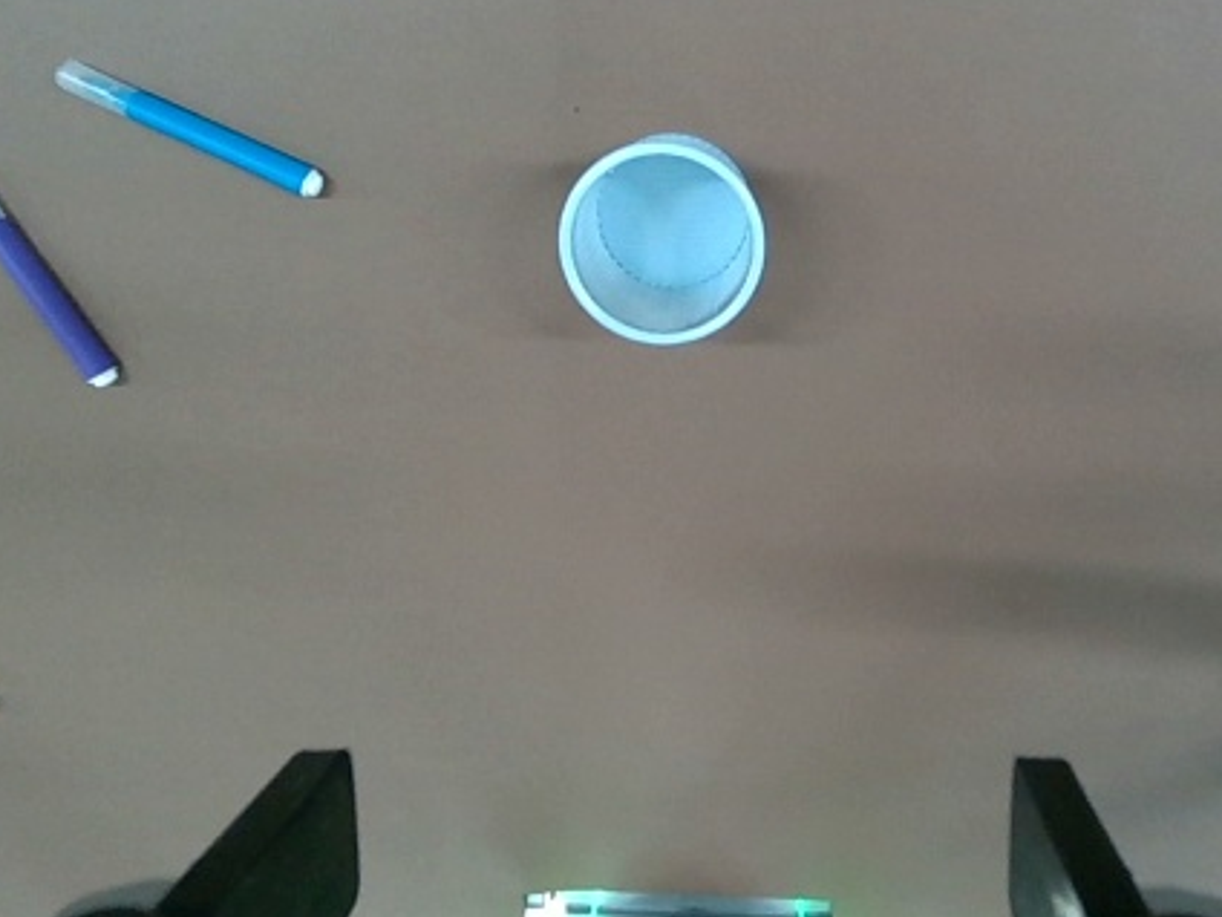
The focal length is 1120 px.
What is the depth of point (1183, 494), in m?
0.63
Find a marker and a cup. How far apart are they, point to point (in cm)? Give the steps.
Marker: pixel (87, 85), depth ≈ 55.2 cm
Cup: pixel (658, 223), depth ≈ 56.8 cm
Gap in the image plane ≈ 29.2 cm
Depth gap = 56.8 - 55.2 = 1.6 cm
Distance = √(gap in the image plane² + depth gap²) = √(29.2² + 1.6²) = 29.2 cm
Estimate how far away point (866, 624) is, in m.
0.65
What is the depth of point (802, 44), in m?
0.56
